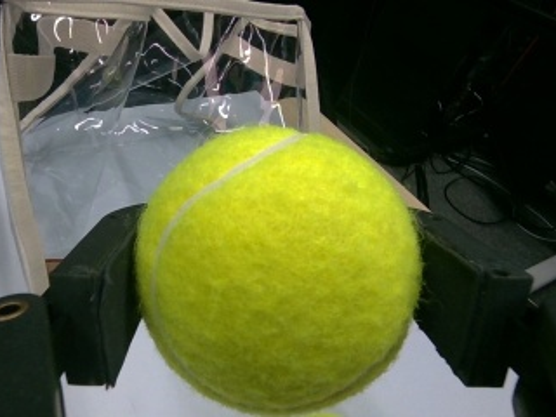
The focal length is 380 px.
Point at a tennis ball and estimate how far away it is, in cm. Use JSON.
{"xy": [278, 259], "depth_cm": 6.6}
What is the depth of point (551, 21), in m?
0.790
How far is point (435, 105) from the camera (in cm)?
148.3
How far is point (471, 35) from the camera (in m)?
1.278
